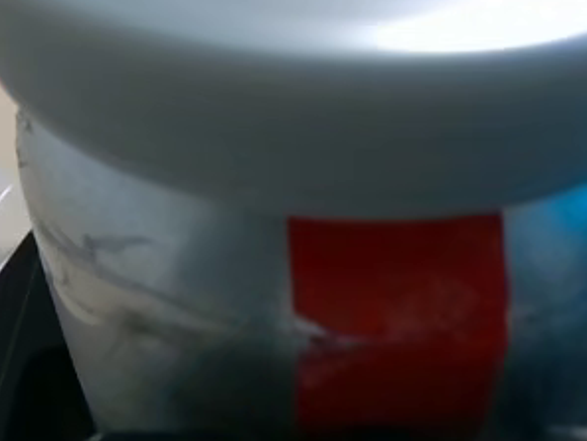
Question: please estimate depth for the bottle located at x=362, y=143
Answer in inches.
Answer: 2.1 in

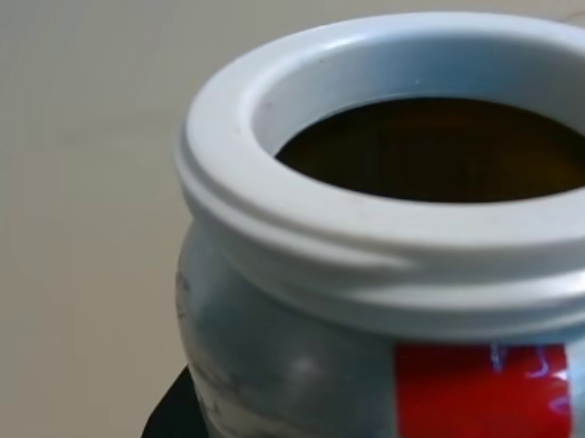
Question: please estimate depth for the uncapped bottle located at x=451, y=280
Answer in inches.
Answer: 2.1 in

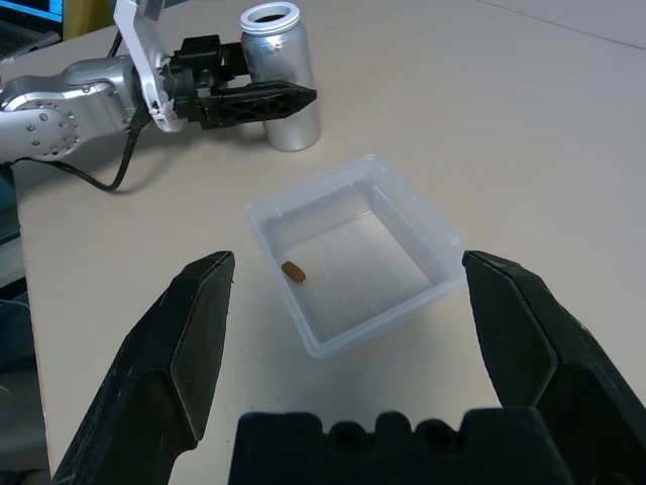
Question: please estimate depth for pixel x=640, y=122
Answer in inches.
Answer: 14.1 in

